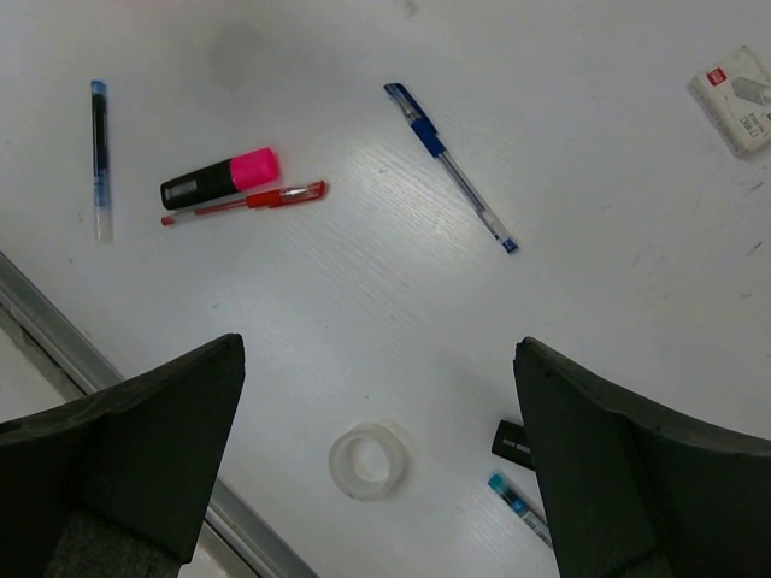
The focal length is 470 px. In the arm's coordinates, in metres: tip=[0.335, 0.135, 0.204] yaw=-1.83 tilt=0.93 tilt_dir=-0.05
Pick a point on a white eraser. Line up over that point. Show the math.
White eraser: pixel (737, 82)
Where the gripper would land: (462, 321)
Offset right in the picture: about 0.162 m
Offset up in the picture: about 0.141 m
Picture right, in the arm's axes = (cos(yaw), sin(yaw)) = (cos(-1.83), sin(-1.83)) = (-0.256, -0.967)
Picture up, in the arm's axes = (-sin(yaw), cos(yaw)) = (0.967, -0.256)
Move = offset right * picture right + offset up * picture up = 0.162 * (-0.256, -0.967) + 0.141 * (0.967, -0.256) = (0.095, -0.193) m
Goal = tip + move = (0.335, 0.135) + (0.095, -0.193) = (0.430, -0.058) m
Length of the move = sqrt(0.095^2 + (-0.193)^2) = 0.215 m
Already lined up (within 0.02 m)? 0.215 >= 0.02, so no
